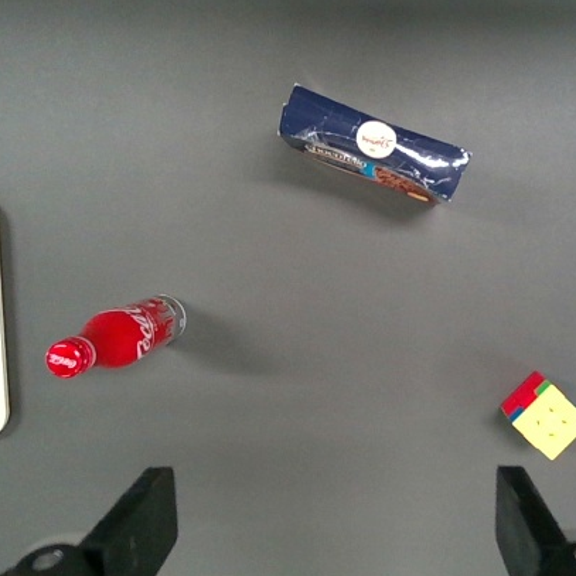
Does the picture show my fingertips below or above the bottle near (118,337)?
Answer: below
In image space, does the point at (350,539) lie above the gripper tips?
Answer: no
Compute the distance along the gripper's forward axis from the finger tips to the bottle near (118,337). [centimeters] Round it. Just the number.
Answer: 30
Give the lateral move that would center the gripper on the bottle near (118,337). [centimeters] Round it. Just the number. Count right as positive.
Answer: -20
